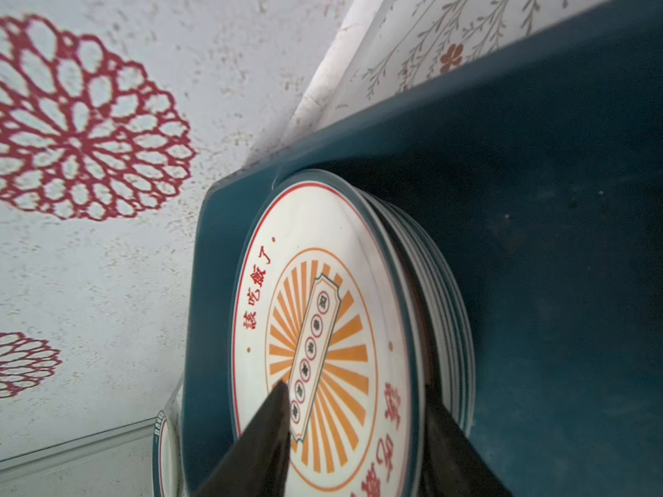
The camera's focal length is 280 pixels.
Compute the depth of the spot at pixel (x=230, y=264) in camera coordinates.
Approximately 0.289 metres.

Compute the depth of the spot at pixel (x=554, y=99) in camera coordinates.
Approximately 0.070 metres.

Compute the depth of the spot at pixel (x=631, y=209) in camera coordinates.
Approximately 0.091 metres.

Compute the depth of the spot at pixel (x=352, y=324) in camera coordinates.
Approximately 0.124 metres.

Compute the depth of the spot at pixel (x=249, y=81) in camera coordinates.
Approximately 0.255 metres.

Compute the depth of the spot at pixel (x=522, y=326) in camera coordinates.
Approximately 0.118 metres.

